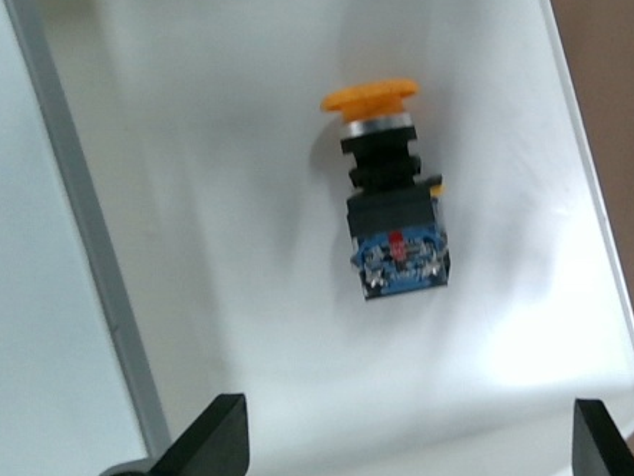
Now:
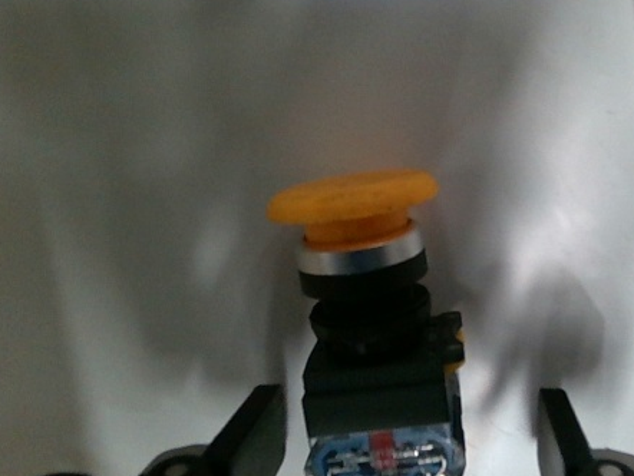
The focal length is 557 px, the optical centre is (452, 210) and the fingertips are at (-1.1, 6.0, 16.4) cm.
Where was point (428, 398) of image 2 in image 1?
[421, 208]
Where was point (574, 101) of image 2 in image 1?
[501, 40]
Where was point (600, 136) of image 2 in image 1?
[520, 62]
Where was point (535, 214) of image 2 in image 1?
[483, 114]
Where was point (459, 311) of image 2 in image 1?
[441, 174]
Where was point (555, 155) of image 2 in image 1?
[493, 76]
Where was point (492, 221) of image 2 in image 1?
[458, 120]
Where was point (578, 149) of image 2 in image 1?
[507, 71]
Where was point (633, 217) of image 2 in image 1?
[547, 112]
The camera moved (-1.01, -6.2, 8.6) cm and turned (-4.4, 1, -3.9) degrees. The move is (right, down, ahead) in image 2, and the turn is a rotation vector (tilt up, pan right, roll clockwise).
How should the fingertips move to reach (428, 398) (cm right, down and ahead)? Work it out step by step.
Match in image 1: (421, 208)
Lens distortion: small
With the camera's turn undone = (421, 208) rotated by (4.4, -1, 3.9) degrees = (413, 163)
Parallax in y = 163 - 398 = -235 px
Pixels from centre = 163 - 210 = -47 px
Depth = (focal length * move down - pixels from centre * move ahead) / parallax = (557 * (-6.2) - (-47) * 8.6) / (-235) = (-3453.4 - (-404.2)) / (-235) = -3049.2 / (-235) = 13.0 cm
Right of the camera = (x - centre x) * depth / focal length = (428 - 452) * 13.0 / 557 = -0.6 cm
Down from the camera = (y - centre y) * depth / focal length = (398 - 210) * 13.0 / 557 = 4.4 cm
Offset = (right, down, depth) - fingertips = (-0.6, 4.4, 13.0) - (-1.1, 6.0, 16.4) = (0.5, -1.6, -3.4) cm
If I closed now, would that point be between the fingertips? no
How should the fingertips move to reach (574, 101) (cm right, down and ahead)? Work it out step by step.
Match in image 1: (501, 40)
Lens distortion: small
With the camera's turn undone = (501, 40) rotated by (4.4, -1, 3.9) degrees = (506, -4)
Parallax in y = -4 - 101 = -105 px
Pixels from centre = -4 - 210 = -214 px
Depth = (focal length * move down - pixels from centre * move ahead) / parallax = (557 * (-6.2) - (-214) * 8.6) / (-105) = (-3453.4 - (-1840.4)) / (-105) = -1613 / (-105) = 15.4 cm
Right of the camera = (x - centre x) * depth / focal length = (574 - 452) * 15.4 / 557 = 3.4 cm
Down from the camera = (y - centre y) * depth / focal length = (101 - 210) * 15.4 / 557 = -3.0 cm
Offset = (right, down, depth) - fingertips = (3.4, -3.0, 15.4) - (-1.1, 6.0, 16.4) = (4.5, -9.0, -1.0) cm
If I closed now, would that point be between the fingertips? no
